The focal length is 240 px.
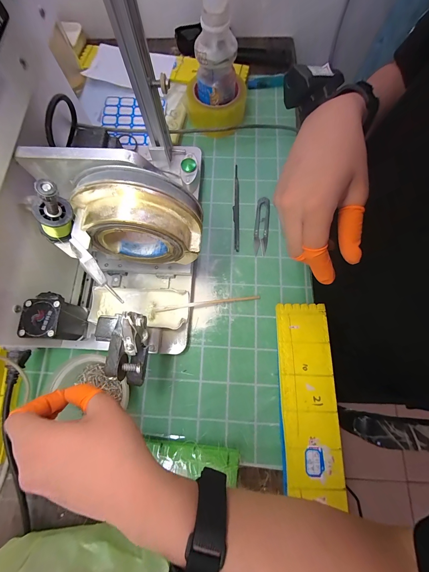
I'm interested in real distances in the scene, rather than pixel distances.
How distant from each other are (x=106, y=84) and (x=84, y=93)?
1.72 inches

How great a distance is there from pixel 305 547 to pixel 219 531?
71 mm

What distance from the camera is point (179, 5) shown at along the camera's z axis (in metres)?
0.51

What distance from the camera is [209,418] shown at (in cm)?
31.7

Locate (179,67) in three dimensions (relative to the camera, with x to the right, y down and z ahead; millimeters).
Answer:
(-67, -424, 462)

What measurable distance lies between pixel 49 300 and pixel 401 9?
69.1cm

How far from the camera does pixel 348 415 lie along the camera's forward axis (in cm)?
37.4

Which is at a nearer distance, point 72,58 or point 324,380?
point 324,380

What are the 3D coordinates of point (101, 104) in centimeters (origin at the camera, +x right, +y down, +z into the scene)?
(-20.8, -33.5, 43.8)

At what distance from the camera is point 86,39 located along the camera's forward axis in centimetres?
49.0

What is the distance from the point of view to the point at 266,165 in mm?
424

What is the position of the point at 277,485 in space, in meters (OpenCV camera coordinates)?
(0.078, 0.248, 0.297)

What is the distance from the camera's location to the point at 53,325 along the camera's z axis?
24.9 cm

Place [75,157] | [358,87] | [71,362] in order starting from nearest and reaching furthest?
1. [75,157]
2. [358,87]
3. [71,362]

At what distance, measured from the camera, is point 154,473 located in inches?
7.10

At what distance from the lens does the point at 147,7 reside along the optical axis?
464 mm

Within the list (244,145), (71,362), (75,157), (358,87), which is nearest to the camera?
(75,157)

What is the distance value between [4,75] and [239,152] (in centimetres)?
32.7

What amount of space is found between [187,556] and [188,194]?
0.27 m

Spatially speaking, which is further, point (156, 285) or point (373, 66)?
point (373, 66)

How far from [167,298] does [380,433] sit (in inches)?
14.56

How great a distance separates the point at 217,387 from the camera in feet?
1.08

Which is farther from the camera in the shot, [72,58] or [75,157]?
[72,58]
